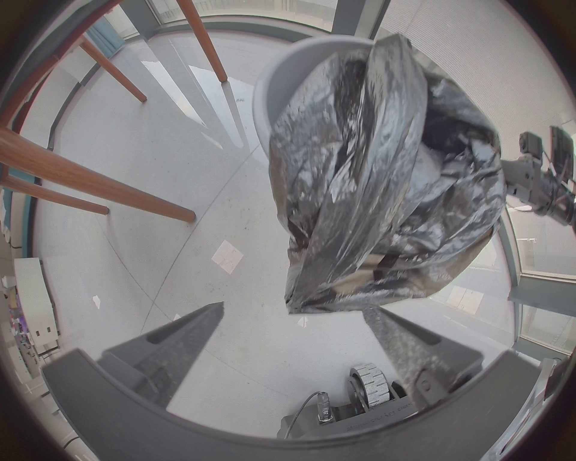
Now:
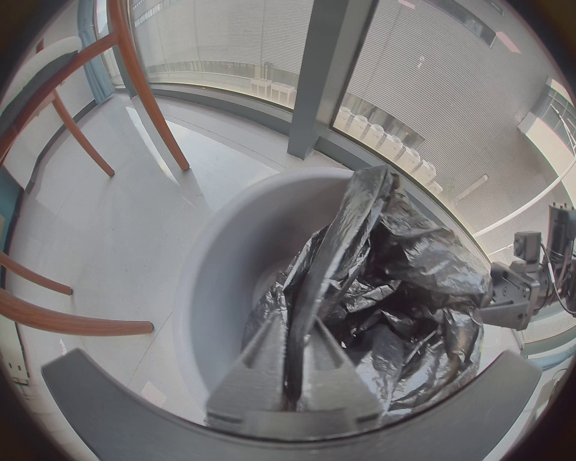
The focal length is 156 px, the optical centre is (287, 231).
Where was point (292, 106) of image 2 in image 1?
[322, 26]
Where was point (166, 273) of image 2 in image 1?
[208, 165]
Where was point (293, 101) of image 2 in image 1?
[323, 21]
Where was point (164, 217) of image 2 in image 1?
[204, 121]
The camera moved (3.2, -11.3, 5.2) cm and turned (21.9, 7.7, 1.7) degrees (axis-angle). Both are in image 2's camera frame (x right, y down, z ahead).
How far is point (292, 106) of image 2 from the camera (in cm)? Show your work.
Match in image 1: (322, 26)
Lens distortion: too large to triangulate
Depth: about 48.2 cm
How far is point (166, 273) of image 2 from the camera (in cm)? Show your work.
Match in image 1: (208, 165)
Lens distortion: too large to triangulate
Depth: about 28.2 cm
